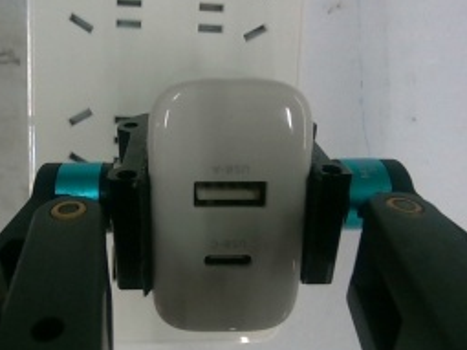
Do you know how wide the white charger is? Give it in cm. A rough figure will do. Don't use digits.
three centimetres
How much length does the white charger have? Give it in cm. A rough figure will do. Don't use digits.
six centimetres
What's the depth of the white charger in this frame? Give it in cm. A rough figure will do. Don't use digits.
nine centimetres
